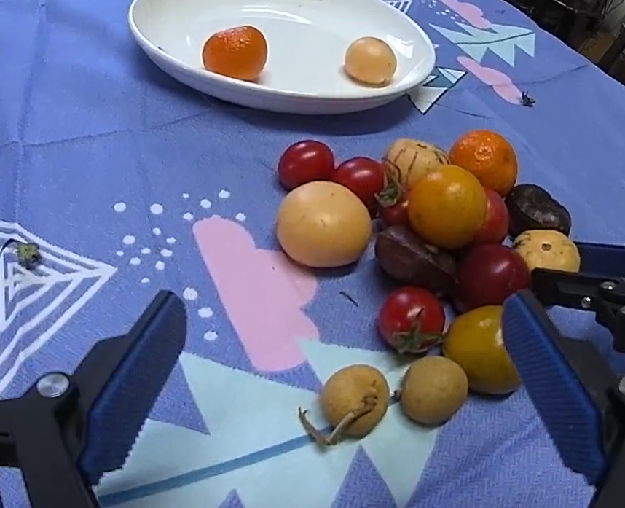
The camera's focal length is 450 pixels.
<question>Depth to the surface at (314, 148), please. [inches] A rough figure will do. Tell me briefly.</question>
<answer>Roughly 10 in.</answer>
<question>Depth to the surface at (43, 261), please. [inches] A rough figure will do. Tell me briefly.</question>
<answer>Roughly 7 in.</answer>
<question>Depth to the surface at (36, 260), please. [inches] A rough figure will do. Tell me briefly.</question>
<answer>Roughly 7 in.</answer>
<question>Depth to the surface at (371, 336), please. [inches] A rough figure will do. Tell me briefly.</question>
<answer>Roughly 8 in.</answer>
<question>Depth to the surface at (25, 4), please. [inches] A rough figure will do. Tell me briefly.</question>
<answer>Roughly 13 in.</answer>
<question>Depth to the surface at (510, 239), please. [inches] A rough figure will do. Tell me briefly.</question>
<answer>Roughly 10 in.</answer>
<question>What's the depth of the surface at (304, 42) in this frame, in inches? A rough figure will do. Tell me briefly.</question>
<answer>About 14 in from the camera.</answer>
